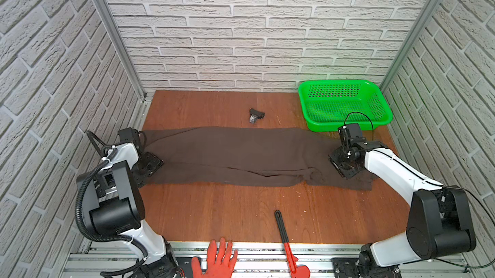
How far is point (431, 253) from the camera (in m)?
0.44
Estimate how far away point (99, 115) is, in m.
0.92
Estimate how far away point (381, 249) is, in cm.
63.0
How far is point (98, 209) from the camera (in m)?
0.47
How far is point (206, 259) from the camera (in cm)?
77.9
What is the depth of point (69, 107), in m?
0.76
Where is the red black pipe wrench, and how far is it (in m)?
(298, 273), 0.743 m
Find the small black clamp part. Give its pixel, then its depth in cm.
(254, 115), 113.8 cm
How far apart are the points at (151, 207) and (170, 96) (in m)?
0.56
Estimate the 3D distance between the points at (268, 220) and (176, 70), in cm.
78.0
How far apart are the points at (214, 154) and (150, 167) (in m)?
0.26
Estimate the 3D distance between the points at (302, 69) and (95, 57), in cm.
85.6
